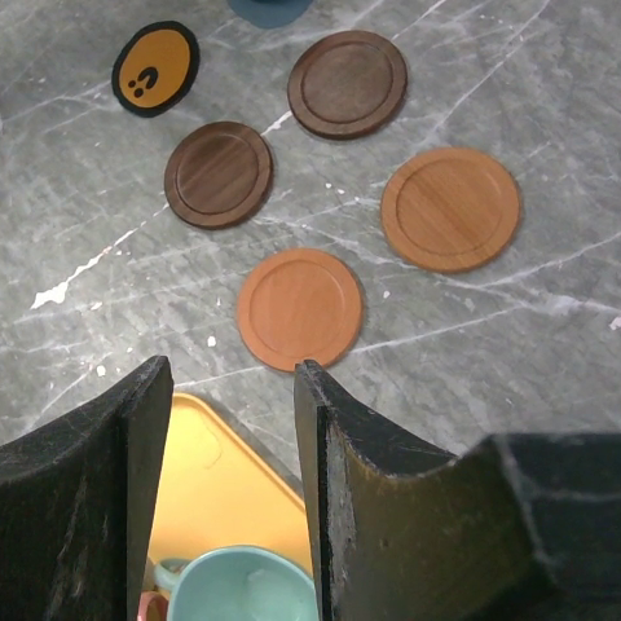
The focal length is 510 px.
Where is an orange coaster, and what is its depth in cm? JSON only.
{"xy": [300, 298], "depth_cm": 36.4}
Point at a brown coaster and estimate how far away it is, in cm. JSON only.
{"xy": [450, 207], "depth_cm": 34.7}
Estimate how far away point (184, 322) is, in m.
0.39
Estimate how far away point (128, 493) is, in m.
0.11
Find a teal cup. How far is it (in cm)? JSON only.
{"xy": [239, 582], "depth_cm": 32.5}
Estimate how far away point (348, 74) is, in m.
0.39
